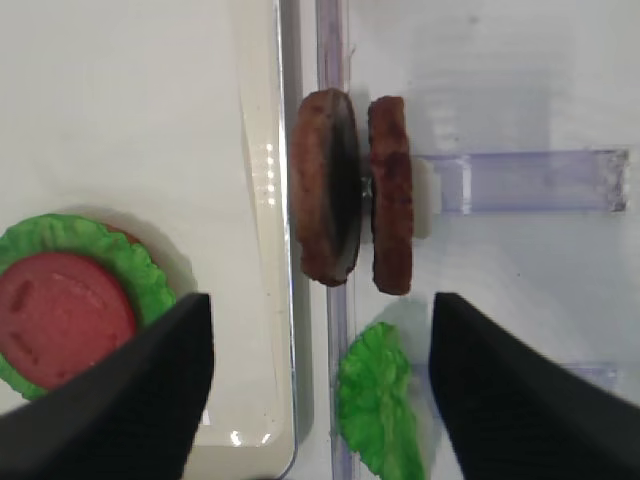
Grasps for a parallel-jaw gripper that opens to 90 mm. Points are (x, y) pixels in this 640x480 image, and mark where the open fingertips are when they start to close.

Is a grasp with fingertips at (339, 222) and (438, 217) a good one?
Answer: Yes

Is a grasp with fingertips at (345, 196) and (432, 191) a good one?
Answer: Yes

